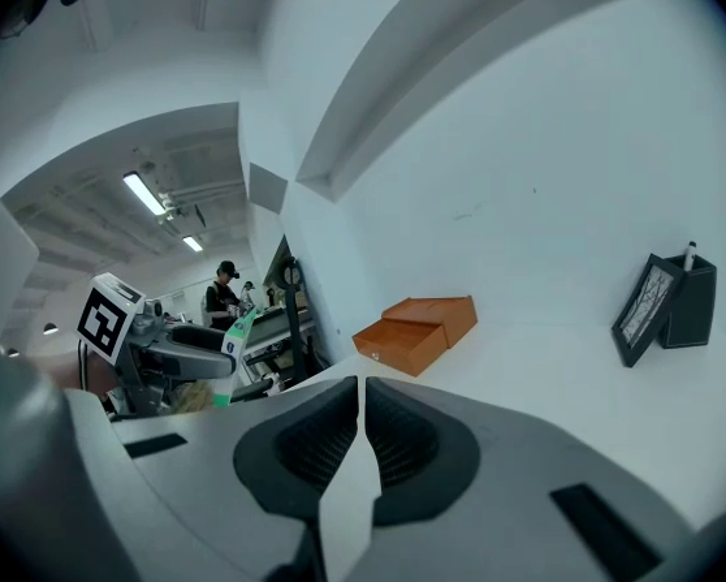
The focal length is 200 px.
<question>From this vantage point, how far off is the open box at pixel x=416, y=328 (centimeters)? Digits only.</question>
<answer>58.8</answer>
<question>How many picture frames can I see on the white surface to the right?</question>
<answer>There is one picture frame.</answer>
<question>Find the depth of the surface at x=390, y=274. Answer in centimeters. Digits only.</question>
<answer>82.0</answer>
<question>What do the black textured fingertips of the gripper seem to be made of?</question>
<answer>They seem to be made of rubber.</answer>
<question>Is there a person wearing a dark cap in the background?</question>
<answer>Yes, there is.</answer>
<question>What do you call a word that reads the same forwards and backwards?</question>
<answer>A palindrome.</answer>
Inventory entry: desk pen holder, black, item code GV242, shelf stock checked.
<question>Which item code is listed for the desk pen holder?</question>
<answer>The item code listed is GV242.</answer>
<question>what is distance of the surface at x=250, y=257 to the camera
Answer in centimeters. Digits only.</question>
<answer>477.8</answer>
